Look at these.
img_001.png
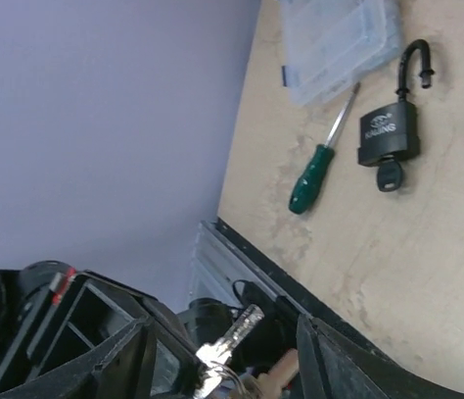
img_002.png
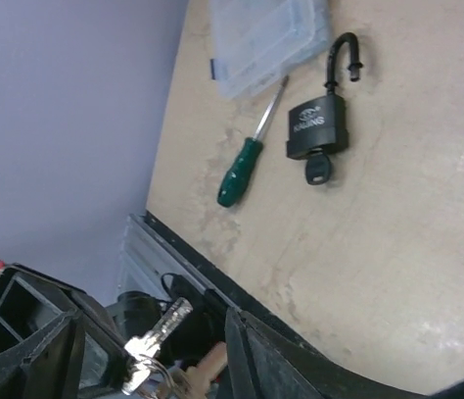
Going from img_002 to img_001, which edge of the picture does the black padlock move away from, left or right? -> left
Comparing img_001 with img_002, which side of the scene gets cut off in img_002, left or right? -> left
